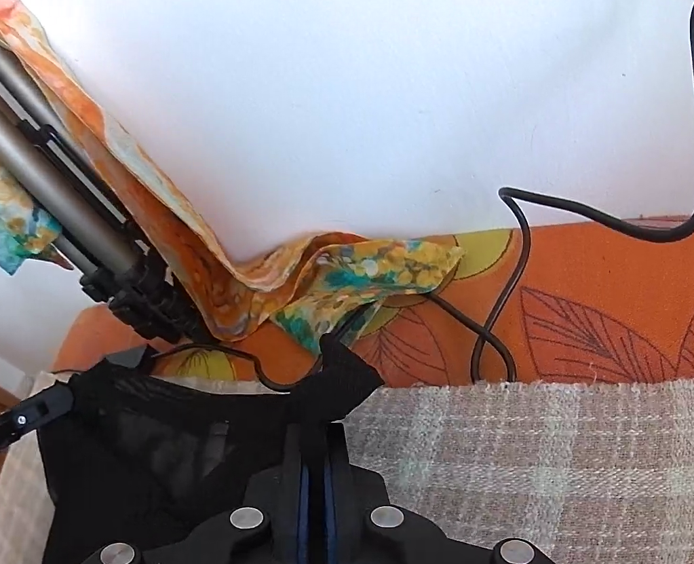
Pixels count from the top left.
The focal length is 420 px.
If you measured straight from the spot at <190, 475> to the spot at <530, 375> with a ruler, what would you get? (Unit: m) around 0.159m
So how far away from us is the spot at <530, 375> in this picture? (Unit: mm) around 138mm
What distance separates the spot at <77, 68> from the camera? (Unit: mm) around 151mm
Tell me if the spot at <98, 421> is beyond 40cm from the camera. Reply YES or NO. NO
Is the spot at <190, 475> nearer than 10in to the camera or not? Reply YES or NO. YES
